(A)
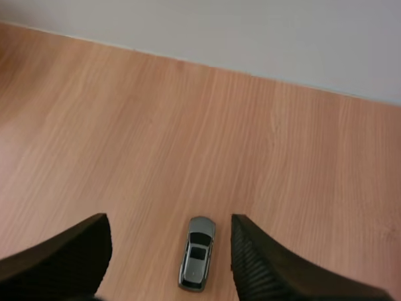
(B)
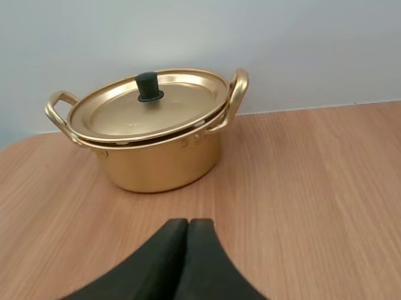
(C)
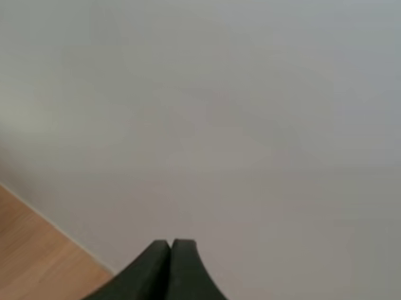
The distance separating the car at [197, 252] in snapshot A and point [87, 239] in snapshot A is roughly 14.8 centimetres.
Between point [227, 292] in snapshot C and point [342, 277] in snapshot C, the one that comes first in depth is point [342, 277] in snapshot C.
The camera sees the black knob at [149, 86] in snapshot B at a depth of 36.4 centimetres.
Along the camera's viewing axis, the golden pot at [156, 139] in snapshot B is 32.9 centimetres out.
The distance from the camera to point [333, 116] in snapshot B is 44.5 centimetres.
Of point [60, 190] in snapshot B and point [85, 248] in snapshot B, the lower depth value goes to point [85, 248] in snapshot B.
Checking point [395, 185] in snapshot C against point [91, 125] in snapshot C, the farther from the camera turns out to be point [91, 125] in snapshot C.
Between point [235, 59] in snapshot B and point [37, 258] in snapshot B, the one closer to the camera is point [37, 258] in snapshot B.
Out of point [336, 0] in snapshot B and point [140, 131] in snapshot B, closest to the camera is point [140, 131] in snapshot B.
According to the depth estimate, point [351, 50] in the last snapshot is 29.2 centimetres from the camera.
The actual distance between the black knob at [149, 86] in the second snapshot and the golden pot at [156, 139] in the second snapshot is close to 6.5 centimetres.
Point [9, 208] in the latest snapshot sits 52.4 centimetres from the camera.
